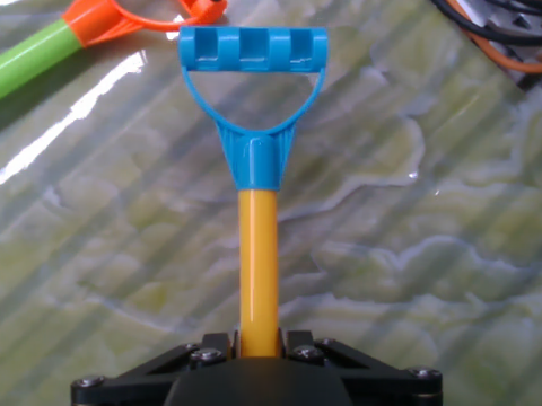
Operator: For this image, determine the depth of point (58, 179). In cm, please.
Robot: 30.2
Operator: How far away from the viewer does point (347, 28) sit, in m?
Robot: 0.324
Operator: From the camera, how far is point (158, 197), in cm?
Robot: 30.4
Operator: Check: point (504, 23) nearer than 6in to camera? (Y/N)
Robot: N
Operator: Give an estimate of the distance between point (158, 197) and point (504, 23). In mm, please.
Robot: 246
